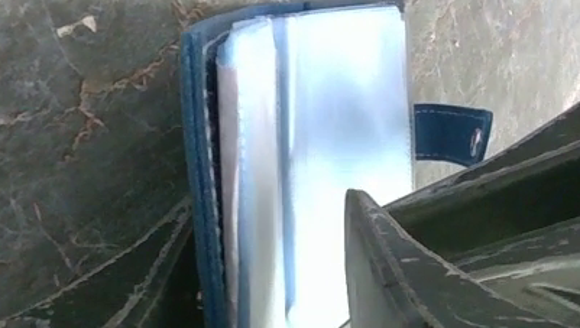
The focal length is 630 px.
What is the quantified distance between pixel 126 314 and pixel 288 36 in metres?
0.098

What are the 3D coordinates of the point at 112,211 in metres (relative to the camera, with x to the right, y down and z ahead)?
(-0.038, 0.010, 0.132)

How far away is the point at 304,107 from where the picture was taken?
0.553 feet

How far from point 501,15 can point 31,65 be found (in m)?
0.257

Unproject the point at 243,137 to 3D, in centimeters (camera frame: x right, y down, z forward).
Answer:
(-0.9, -0.5, 12.5)

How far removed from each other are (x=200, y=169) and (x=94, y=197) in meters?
0.030

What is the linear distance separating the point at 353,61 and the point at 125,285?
0.380 ft

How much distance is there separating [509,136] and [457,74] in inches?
3.49

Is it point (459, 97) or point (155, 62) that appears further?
point (459, 97)

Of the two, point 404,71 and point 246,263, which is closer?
point 246,263

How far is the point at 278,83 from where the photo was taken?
15.5 cm

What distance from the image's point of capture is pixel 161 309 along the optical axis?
0.284 ft

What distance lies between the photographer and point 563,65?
16.59 inches

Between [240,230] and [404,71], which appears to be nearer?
[240,230]

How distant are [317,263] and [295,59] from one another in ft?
0.194

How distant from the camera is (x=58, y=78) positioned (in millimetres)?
118

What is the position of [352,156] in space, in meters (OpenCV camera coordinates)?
(0.019, -0.002, 0.191)

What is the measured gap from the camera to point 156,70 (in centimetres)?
13.7

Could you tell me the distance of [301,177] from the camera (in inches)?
6.73

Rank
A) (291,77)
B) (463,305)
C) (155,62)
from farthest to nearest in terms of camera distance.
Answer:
(291,77)
(155,62)
(463,305)

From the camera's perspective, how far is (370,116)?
0.648 ft

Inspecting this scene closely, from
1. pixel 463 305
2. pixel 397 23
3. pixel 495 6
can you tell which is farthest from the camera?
pixel 495 6

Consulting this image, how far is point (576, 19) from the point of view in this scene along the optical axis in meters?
0.439
